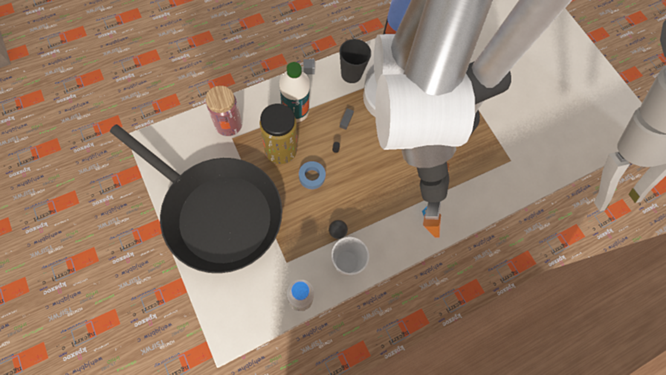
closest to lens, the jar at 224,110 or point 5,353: The jar at 224,110
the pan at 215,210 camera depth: 920mm
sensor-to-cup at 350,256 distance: 907mm
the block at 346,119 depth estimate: 1001mm
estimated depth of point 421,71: 551mm
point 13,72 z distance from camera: 1940mm
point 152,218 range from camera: 1759mm
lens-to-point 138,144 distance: 896mm
